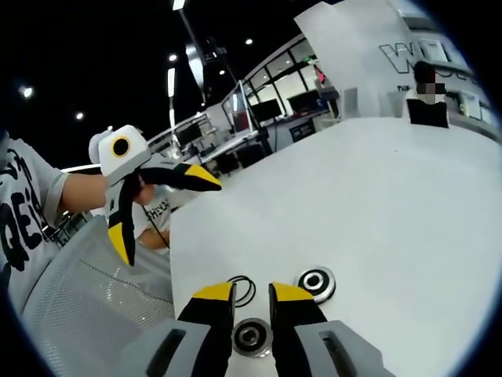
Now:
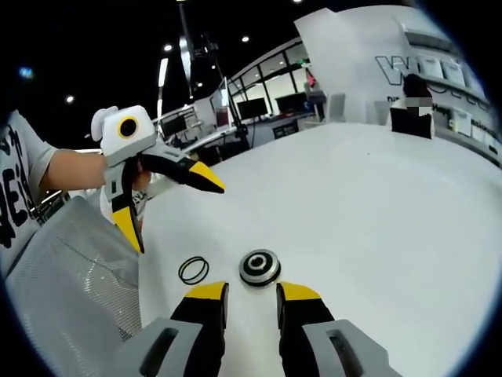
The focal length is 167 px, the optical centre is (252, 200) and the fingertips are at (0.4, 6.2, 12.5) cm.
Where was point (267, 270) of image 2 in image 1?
[324, 289]
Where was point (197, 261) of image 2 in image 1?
[242, 280]
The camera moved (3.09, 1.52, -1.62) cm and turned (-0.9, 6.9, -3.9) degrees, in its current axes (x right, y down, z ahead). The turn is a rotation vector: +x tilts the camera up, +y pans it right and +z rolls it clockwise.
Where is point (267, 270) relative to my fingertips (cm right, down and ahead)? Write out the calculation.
Same point in image 1: (324, 289)
Lens distortion: too large to triangulate
Depth: about 15.2 cm
Right of the camera: about 1.4 cm
Down from the camera: about 6.8 cm
From the fingertips = (right, down, depth) - fingertips = (1.4, 6.8, 15.2) - (0.4, 6.2, 12.5) = (1.0, 0.6, 2.7) cm
Would closing now pinch that exact spot? no
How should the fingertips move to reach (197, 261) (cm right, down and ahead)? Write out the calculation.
Same point in image 1: (242, 280)
Lens distortion: too large to triangulate
Depth: about 21.3 cm
Right of the camera: about -7.7 cm
Down from the camera: about 8.4 cm
From the fingertips = (right, down, depth) - fingertips = (-7.7, 8.4, 21.3) - (0.4, 6.2, 12.5) = (-8.1, 2.2, 8.8) cm
Would closing now pinch that exact spot? no
